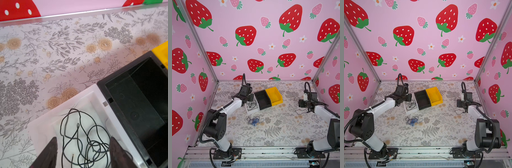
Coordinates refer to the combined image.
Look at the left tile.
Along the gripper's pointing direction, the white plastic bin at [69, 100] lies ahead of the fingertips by 0.064m.
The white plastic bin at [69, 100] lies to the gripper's left.
